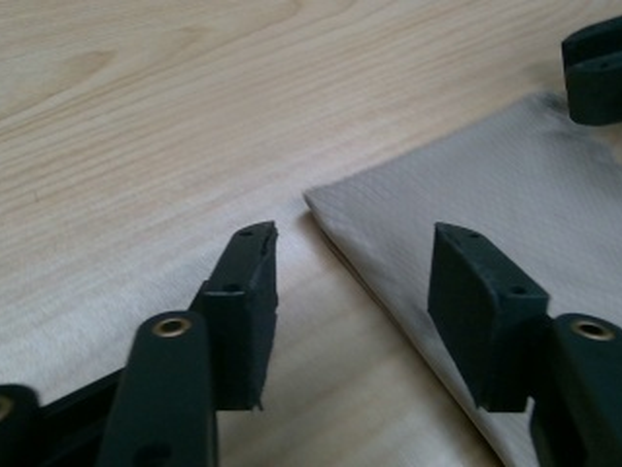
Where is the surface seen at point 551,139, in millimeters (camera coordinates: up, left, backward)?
(38, -98, -170)

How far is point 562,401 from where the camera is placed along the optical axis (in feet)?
0.21

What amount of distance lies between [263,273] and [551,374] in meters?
0.05

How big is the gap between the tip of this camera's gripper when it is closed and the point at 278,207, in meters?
0.03

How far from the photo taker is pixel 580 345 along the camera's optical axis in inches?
2.45

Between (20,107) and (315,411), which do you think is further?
(20,107)

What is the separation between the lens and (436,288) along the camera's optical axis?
0.09 metres

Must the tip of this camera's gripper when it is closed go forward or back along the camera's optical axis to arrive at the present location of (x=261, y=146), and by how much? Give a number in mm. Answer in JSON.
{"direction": "forward", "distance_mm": 29}

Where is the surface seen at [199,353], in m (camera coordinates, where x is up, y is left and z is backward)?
(-0.018, 0.016, -0.062)

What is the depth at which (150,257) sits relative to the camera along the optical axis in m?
0.12

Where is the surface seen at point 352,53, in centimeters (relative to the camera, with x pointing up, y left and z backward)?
(7.5, -1.7, -17.5)

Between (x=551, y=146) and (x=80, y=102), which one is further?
(x=551, y=146)

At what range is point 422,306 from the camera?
120mm

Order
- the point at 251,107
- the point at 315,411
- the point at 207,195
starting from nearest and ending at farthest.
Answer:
1. the point at 315,411
2. the point at 207,195
3. the point at 251,107

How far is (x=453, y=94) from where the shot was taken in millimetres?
173

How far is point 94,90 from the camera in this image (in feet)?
0.47

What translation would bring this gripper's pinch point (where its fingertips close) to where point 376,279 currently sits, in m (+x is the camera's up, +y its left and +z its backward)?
(-0.006, -0.009, -0.010)

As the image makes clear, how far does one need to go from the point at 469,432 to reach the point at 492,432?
16mm

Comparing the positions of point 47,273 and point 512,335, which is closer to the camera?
point 512,335

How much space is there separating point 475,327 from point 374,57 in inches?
5.31

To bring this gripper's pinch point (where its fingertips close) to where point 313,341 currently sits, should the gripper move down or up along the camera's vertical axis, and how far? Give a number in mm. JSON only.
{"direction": "down", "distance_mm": 22}

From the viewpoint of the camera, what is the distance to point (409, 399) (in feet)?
0.36

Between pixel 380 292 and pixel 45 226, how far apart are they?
0.10 m

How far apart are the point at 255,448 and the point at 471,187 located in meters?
0.11

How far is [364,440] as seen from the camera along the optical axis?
104mm

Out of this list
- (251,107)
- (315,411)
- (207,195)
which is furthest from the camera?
(251,107)

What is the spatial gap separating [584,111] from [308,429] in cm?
15.5
